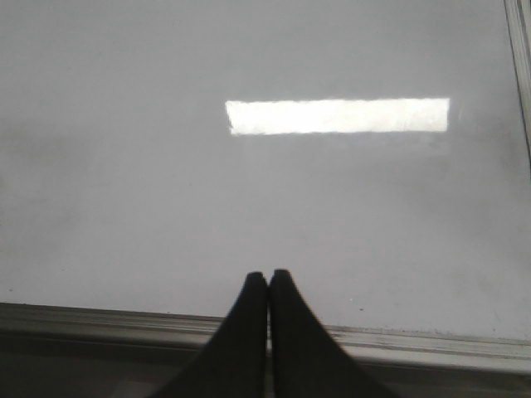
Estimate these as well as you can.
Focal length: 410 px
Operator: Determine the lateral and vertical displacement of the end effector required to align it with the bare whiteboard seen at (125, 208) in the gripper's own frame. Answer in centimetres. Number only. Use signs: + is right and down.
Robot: (-10.2, 4.5)
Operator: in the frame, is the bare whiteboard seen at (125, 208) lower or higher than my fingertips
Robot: higher
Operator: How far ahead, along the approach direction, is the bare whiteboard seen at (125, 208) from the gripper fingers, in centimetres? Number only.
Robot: 17.5
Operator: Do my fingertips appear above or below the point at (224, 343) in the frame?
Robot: above
